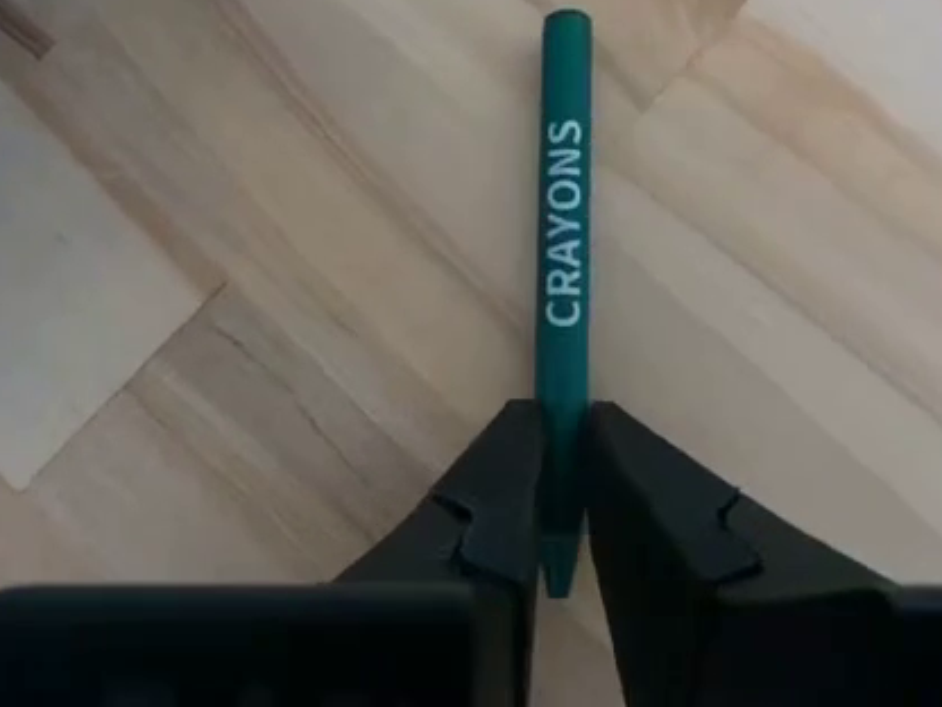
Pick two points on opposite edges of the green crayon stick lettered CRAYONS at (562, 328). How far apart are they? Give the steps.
True span ≈ 8.6 cm
Edges: (559, 597), (566, 10)
Apparent span = √((566 − 559)² + (597 − 10)²) = 587 px
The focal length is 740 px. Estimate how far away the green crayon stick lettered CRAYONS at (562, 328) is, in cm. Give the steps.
Distance = focal length × true span / apparent span = 740 × 8.6 / 587 = 10.8 cm
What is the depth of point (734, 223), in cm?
11.2
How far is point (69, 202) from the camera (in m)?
0.12
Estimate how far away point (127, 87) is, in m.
0.12
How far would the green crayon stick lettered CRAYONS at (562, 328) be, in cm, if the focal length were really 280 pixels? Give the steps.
Distance = focal length × true span / apparent span = 280 × 8.6 / 587 = 4.1 cm
